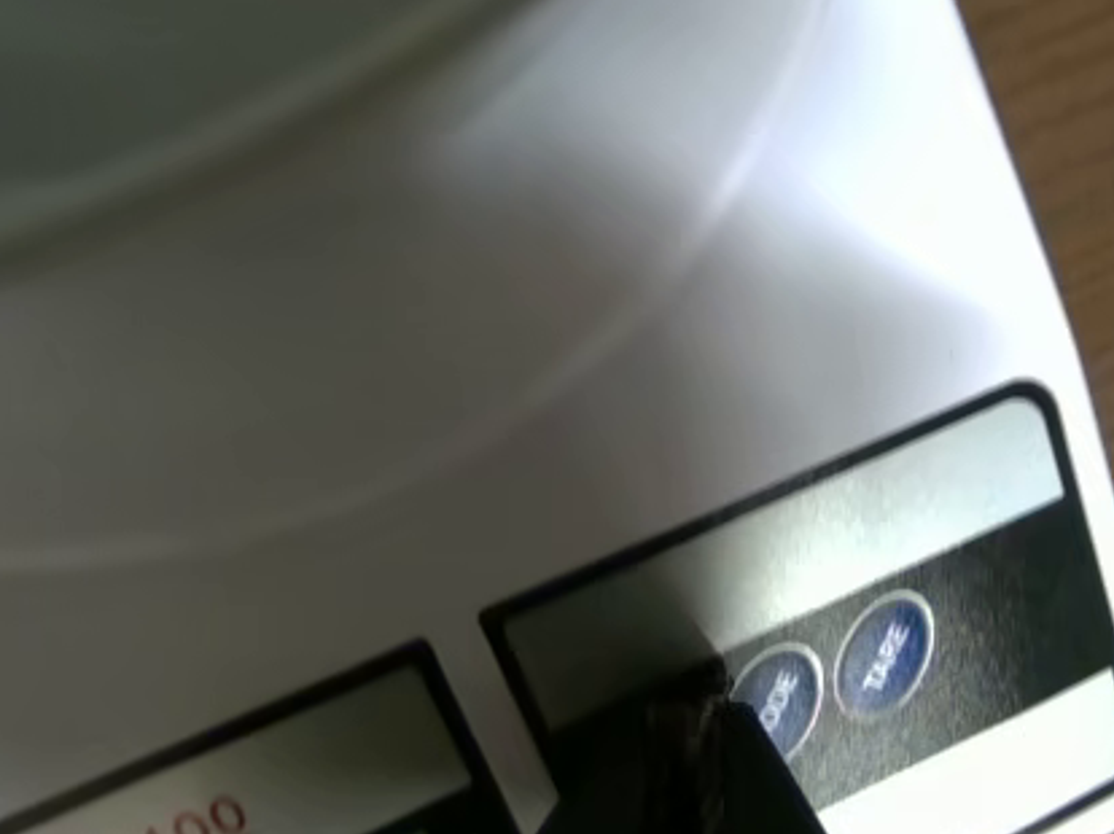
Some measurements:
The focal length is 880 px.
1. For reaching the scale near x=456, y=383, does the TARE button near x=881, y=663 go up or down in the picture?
Up
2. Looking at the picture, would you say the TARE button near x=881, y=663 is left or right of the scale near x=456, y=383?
Right
